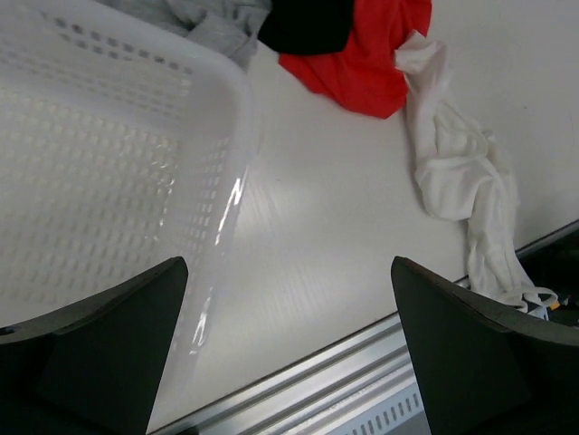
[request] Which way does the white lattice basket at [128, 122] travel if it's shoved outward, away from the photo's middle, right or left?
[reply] Left.
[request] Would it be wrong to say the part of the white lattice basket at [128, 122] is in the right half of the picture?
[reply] Yes.
